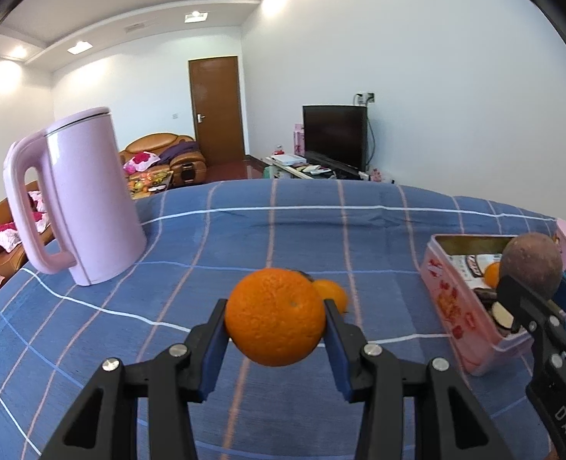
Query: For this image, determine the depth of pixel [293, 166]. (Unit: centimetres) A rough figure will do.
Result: 197 centimetres
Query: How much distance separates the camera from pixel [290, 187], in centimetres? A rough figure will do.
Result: 32 centimetres
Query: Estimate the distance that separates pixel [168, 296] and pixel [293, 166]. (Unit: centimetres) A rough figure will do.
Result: 187 centimetres
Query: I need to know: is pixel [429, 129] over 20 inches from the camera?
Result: yep
